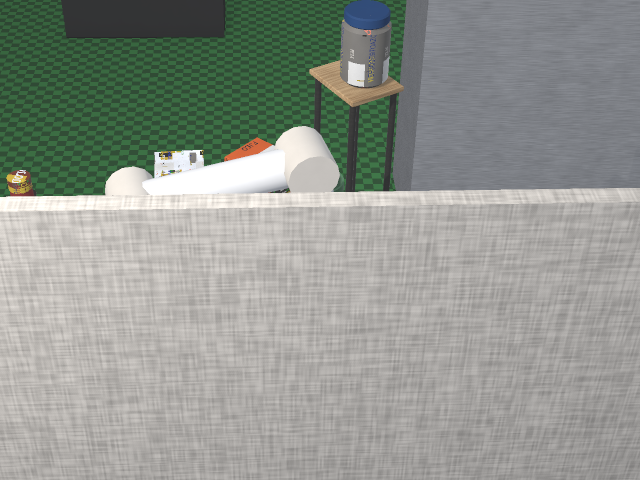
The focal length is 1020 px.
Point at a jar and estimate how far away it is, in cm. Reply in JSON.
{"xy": [365, 44], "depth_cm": 131.1}
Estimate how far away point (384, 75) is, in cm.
135.4
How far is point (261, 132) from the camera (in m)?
3.143
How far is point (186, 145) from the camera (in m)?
3.076
